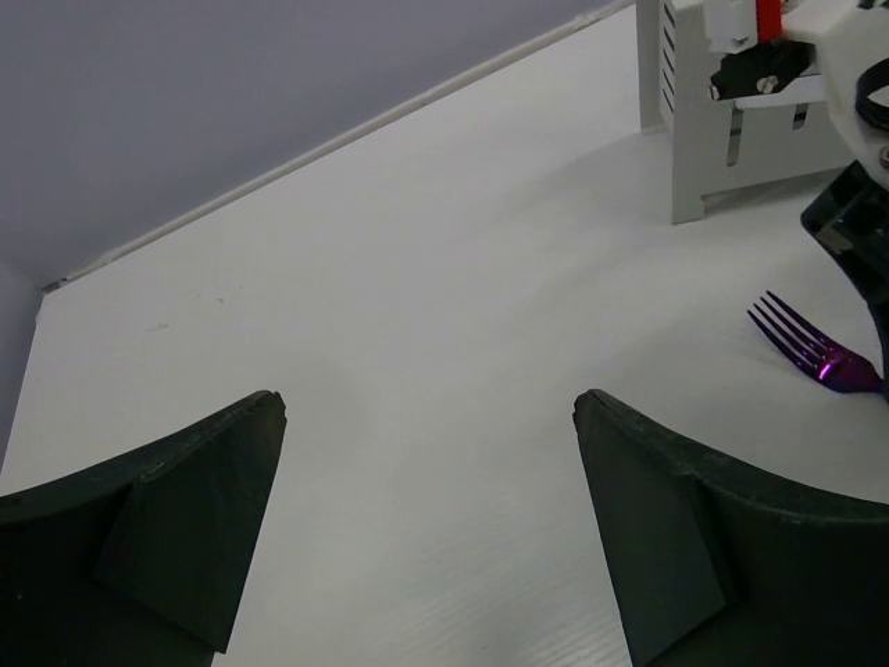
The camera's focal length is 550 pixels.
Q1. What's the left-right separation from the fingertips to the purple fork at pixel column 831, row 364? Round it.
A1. 18 cm to the right

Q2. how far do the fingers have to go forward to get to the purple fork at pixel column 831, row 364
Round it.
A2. 7 cm

